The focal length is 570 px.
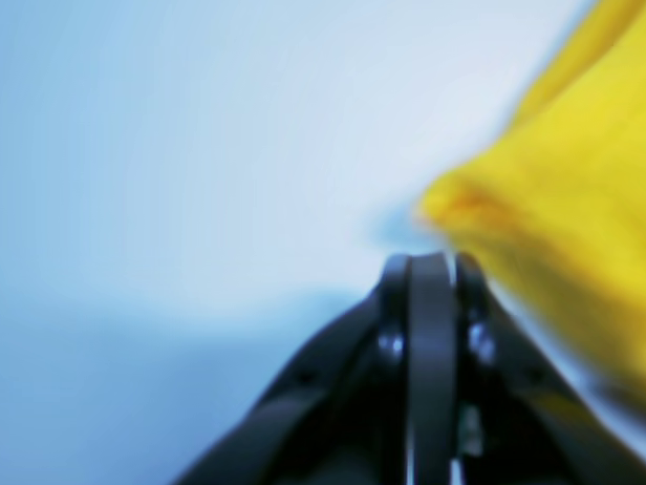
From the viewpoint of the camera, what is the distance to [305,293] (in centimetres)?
17.7

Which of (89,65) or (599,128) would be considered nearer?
(599,128)

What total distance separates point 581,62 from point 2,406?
0.239 meters

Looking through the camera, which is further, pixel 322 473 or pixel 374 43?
pixel 374 43

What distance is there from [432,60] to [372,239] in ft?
0.168

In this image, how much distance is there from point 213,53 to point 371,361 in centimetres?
13.3

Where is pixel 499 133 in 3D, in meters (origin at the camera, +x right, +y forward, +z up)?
(0.046, 0.146, 0.028)

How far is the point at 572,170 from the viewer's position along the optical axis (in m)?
0.137

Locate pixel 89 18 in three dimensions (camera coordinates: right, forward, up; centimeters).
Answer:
(-7.4, 21.0, 7.3)

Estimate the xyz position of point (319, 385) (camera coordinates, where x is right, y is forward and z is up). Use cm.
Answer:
(0.0, 8.2, -2.1)

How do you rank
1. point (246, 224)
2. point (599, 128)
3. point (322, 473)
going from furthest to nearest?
point (246, 224)
point (599, 128)
point (322, 473)

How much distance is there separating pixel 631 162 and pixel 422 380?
0.085 m

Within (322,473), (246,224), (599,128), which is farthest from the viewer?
(246,224)

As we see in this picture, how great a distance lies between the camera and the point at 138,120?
0.670ft

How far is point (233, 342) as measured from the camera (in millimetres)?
191

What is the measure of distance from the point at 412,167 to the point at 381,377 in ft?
0.267

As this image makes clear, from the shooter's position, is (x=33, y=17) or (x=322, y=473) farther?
(x=33, y=17)

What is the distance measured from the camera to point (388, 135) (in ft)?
0.531

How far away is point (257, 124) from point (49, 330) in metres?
0.112

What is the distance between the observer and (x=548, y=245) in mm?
141

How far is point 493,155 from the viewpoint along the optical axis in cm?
14.5

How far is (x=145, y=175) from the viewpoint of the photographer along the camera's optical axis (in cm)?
20.4

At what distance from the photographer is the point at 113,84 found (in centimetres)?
20.8
